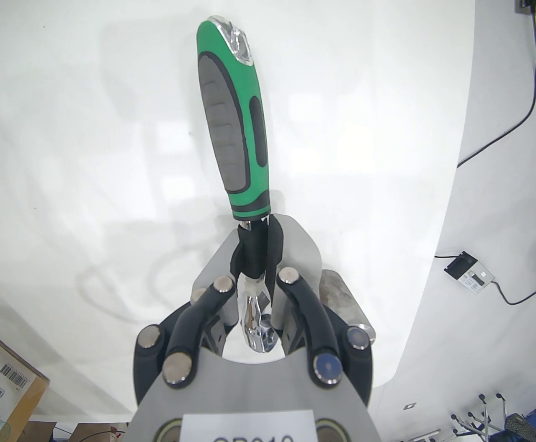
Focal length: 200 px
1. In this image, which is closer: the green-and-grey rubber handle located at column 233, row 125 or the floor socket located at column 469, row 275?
The green-and-grey rubber handle is nearer the lens.
